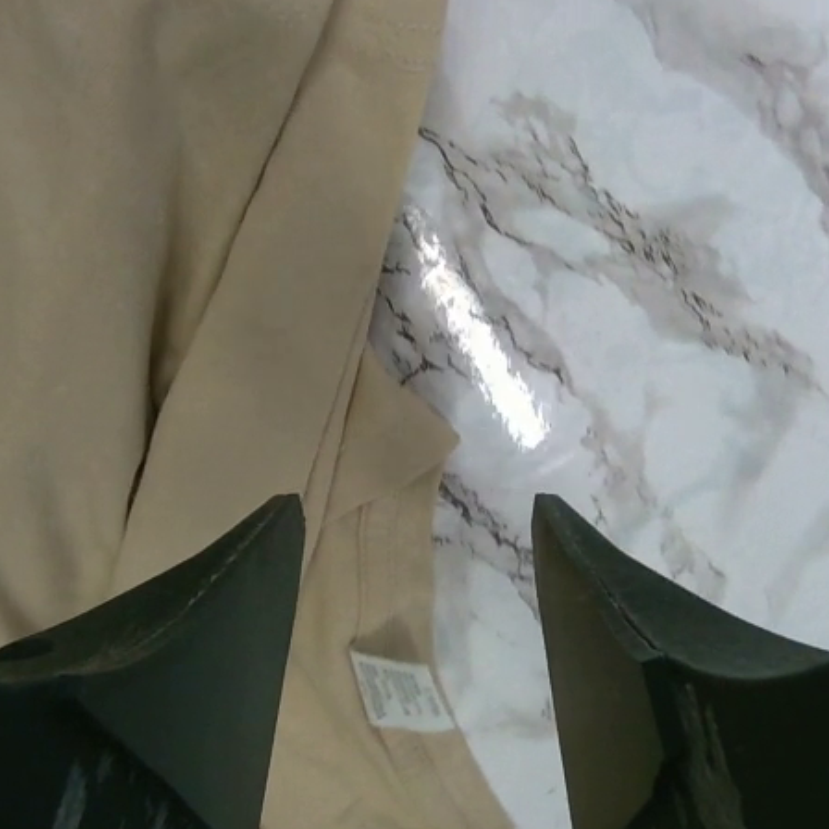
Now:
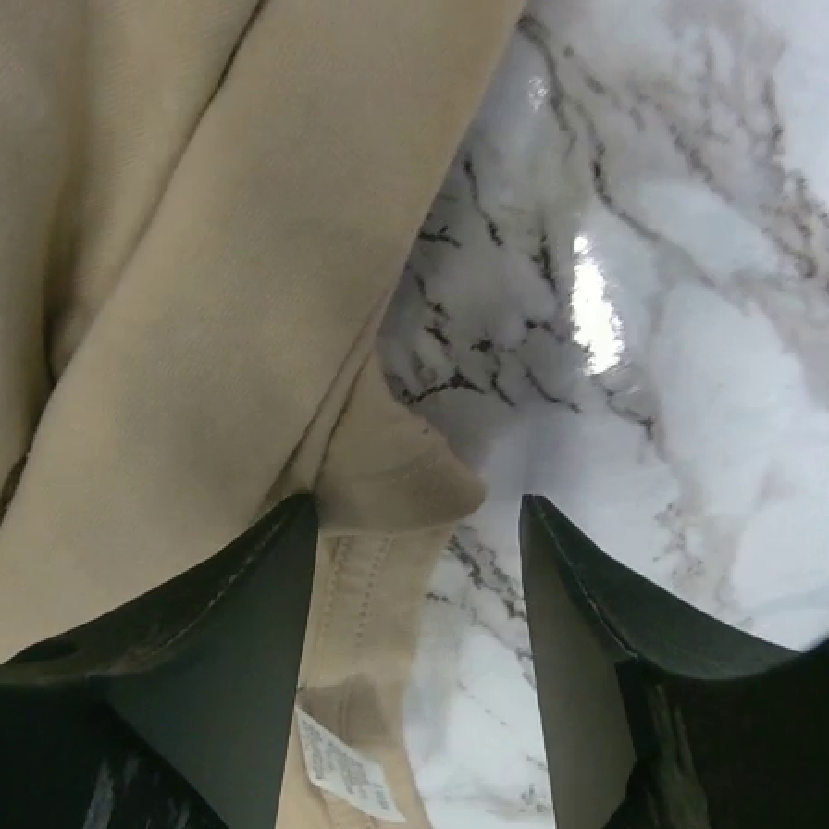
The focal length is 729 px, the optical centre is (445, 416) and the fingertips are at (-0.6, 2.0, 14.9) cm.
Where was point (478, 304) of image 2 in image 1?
[428, 309]
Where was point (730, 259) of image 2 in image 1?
[579, 250]
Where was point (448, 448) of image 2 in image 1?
[429, 414]
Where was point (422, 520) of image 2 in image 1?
[418, 475]
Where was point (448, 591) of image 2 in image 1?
[449, 532]
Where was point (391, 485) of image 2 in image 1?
[394, 450]
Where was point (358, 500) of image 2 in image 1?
[372, 466]
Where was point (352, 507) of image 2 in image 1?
[369, 473]
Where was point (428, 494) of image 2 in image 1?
[420, 453]
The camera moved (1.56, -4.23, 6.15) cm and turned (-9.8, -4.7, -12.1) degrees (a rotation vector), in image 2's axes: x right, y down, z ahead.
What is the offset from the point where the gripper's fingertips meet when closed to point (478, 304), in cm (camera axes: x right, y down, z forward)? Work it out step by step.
Match in image 1: (428, 309)
Lens distortion: small
Corrected for the turn = (428, 309) rotated by (9.8, 4.7, 12.1) degrees = (525, 183)
Shift in y = 183 - 304 = -121 px
Pixels from centre = 183 - 416 = -233 px
Depth = (focal length * move down - pixels from centre * move ahead) / shift = (729 * (-4.23) - (-233) * 6.15) / (-121) = (-3083.67 - (-1432.95)) / (-121) = -1650.72 / (-121) = 13.6 cm
Right of the camera = (x - centre x) * depth / focal length = (478 - 445) * 13.6 / 729 = 0.6 cm
Down from the camera = (y - centre y) * depth / focal length = (304 - 416) * 13.6 / 729 = -2.1 cm
Offset = (right, down, depth) - fingertips = (0.6, -2.1, 13.6) - (-0.6, 2.0, 14.9) = (1.2, -4.1, -1.3) cm
Between the fingers? no
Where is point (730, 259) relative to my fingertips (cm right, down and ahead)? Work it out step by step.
Match in image 1: (579, 250)
Lens distortion: small
Corrected for the turn = (579, 250) rotated by (9.8, 4.7, 12.1) degrees = (699, 150)
Shift in y = 150 - 259 = -109 px
Pixels from centre = 150 - 416 = -266 px
Depth = (focal length * move down - pixels from centre * move ahead) / shift = (729 * (-4.23) - (-266) * 6.15) / (-109) = (-3083.67 - (-1635.9)) / (-109) = -1447.77 / (-109) = 13.3 cm
Right of the camera = (x - centre x) * depth / focal length = (730 - 445) * 13.3 / 729 = 5.2 cm
Down from the camera = (y - centre y) * depth / focal length = (259 - 416) * 13.3 / 729 = -2.9 cm
Offset = (right, down, depth) - fingertips = (5.2, -2.9, 13.3) - (-0.6, 2.0, 14.9) = (5.8, -4.9, -1.6) cm
Between the fingers? no
